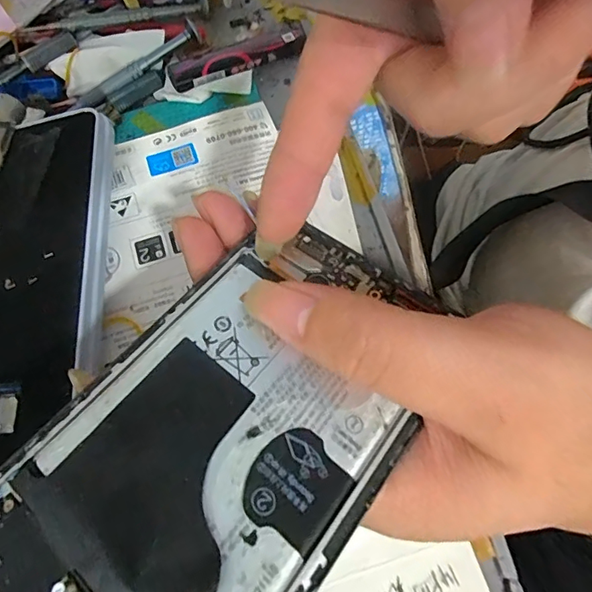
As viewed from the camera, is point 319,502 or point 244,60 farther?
point 244,60

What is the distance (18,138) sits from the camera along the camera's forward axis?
214mm

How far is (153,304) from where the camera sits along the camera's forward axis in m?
0.205

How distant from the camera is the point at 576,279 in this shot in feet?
0.960

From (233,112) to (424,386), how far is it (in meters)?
0.179

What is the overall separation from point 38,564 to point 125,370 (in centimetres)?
4.8

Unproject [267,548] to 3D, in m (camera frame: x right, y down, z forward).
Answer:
(-0.008, 0.056, 0.118)

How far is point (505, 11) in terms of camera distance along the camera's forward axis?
0.378 feet

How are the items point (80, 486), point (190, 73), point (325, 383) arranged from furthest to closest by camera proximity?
point (190, 73)
point (325, 383)
point (80, 486)

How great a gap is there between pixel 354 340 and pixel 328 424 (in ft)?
0.079

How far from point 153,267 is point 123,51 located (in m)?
0.150

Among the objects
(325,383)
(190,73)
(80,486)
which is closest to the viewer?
(80,486)

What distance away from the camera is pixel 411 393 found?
0.125 metres

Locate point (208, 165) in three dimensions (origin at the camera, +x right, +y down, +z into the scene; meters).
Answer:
(-0.045, -0.066, 0.232)

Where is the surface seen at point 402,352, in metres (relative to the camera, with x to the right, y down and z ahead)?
(0.024, 0.012, 0.123)

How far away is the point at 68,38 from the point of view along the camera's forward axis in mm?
261

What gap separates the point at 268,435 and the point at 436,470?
0.135 feet

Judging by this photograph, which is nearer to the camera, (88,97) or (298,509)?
(298,509)

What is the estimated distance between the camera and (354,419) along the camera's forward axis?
0.443 ft

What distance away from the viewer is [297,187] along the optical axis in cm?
14.9

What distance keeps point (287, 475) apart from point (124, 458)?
0.041 m

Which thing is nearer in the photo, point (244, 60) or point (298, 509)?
point (298, 509)

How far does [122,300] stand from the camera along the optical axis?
204 mm
